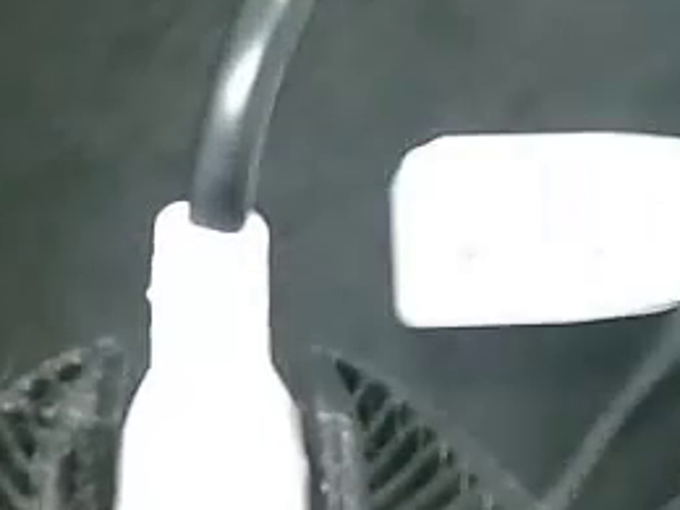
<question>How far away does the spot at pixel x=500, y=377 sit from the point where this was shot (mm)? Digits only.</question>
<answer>211</answer>
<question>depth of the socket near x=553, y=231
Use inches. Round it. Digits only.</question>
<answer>8</answer>
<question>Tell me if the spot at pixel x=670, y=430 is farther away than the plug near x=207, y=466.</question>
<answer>Yes.</answer>
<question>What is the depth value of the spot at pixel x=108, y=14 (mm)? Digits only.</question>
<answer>207</answer>
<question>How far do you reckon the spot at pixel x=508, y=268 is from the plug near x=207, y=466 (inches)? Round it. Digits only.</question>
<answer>3</answer>
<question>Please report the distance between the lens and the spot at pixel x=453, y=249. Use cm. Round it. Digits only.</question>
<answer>19</answer>
